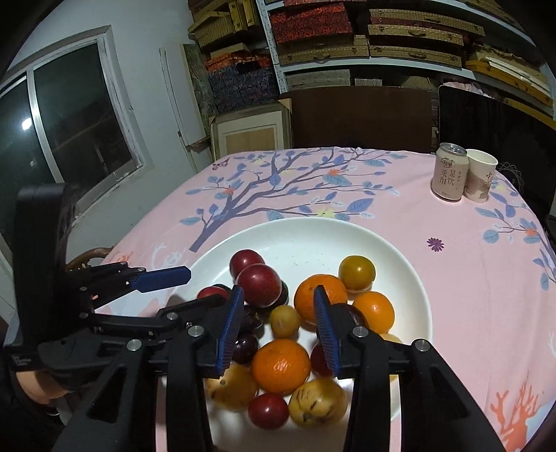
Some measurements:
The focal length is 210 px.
What distance is the small dull-yellow round fruit @ <285, 320> from the camera at? Round it.
17cm.
What distance is point <343, 206> from the camera at? Round it.
33cm.
What distance is point <402, 332> from the camera at? Round it.
15cm.
